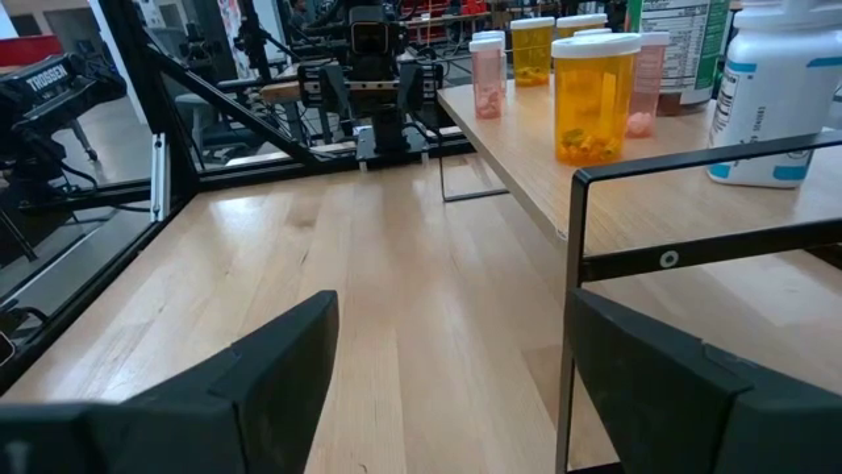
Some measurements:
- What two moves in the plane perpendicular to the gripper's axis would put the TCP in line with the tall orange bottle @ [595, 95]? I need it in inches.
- right: 3.2 in; up: 1.8 in
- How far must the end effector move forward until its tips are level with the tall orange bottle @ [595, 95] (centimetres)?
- 14.0 cm
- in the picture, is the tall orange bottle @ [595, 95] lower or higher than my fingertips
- higher
